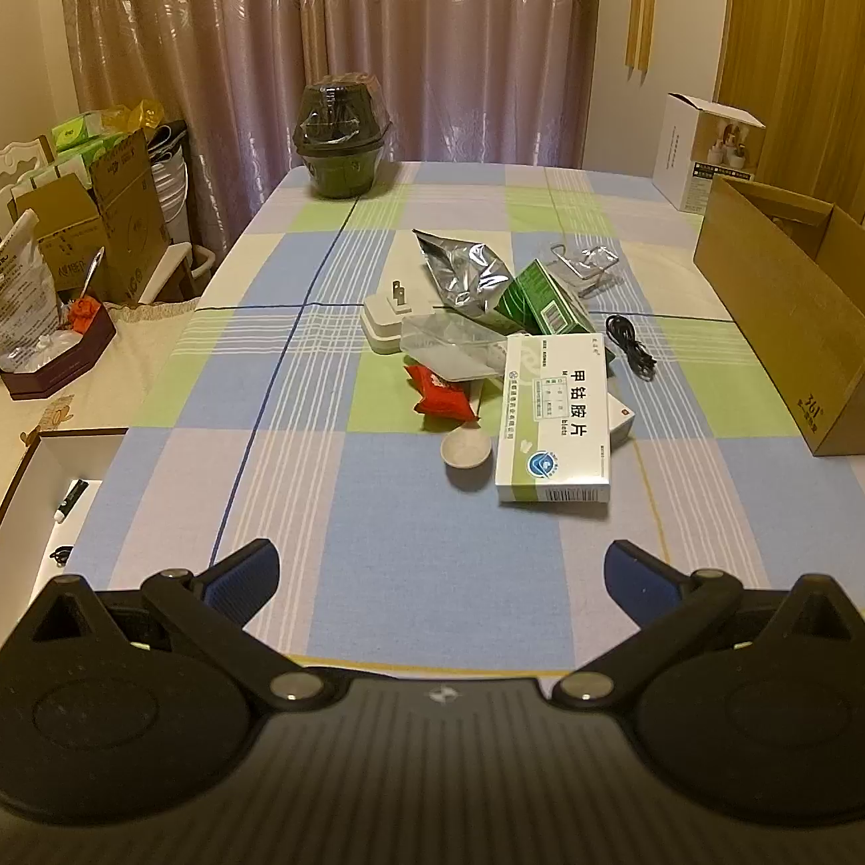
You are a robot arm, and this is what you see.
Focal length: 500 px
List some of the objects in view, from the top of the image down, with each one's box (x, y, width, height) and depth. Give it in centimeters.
- dark green plastic container: [293, 73, 98, 125], 58.3 cm
- clear plastic bag: [294, 73, 96, 83], 57.3 cm
- white cardboard box: [653, 94, 112, 120], 59.8 cm
- green box: [51, 112, 52, 41], 92.0 cm
- open brown cardboard box: [15, 131, 154, 174], 100.6 cm
- green box: [55, 133, 70, 37], 84.8 cm
- clear plastic bag: [544, 244, 75, 53], 49.9 cm
- green box: [500, 260, 98, 75], 40.1 cm
- clear plastic bag: [400, 311, 106, 71], 39.6 cm
- black coiled cable: [606, 314, 50, 67], 44.9 cm
- white cardboard box: [496, 333, 114, 169], 31.0 cm
- red snack packet: [405, 365, 73, 58], 36.1 cm

